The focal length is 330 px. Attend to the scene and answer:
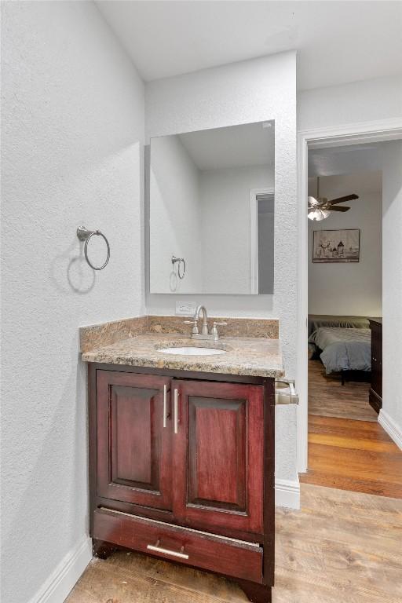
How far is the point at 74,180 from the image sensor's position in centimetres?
136

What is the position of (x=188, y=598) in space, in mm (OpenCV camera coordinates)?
(-50, 1138, 1266)

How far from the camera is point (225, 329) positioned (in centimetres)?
192

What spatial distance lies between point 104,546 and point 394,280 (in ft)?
8.66

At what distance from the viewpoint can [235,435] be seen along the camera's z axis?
1.22 meters

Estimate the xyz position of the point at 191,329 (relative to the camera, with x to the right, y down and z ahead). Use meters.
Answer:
(-0.06, 0.16, 1.95)

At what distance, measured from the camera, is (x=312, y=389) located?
12.5 ft

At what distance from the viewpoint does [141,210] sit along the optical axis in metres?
2.01

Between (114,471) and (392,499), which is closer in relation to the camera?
(114,471)

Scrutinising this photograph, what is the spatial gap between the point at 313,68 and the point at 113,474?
2.38 metres

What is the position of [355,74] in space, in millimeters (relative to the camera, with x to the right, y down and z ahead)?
(922, -1359, 1976)

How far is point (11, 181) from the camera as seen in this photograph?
1055mm

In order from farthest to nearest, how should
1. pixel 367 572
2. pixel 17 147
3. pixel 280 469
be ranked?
1. pixel 280 469
2. pixel 367 572
3. pixel 17 147

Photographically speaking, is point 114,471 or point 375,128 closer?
point 114,471

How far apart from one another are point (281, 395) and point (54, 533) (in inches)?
39.8

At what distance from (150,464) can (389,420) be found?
2270 millimetres

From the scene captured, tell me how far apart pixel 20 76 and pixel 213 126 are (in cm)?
109

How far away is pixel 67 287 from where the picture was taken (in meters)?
1.32

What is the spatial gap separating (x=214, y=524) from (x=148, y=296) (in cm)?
125

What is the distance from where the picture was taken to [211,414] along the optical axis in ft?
4.09

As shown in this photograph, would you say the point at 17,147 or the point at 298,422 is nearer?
the point at 17,147

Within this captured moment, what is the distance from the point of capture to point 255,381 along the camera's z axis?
120 cm

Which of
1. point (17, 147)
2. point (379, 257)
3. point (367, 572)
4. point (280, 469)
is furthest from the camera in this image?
point (379, 257)
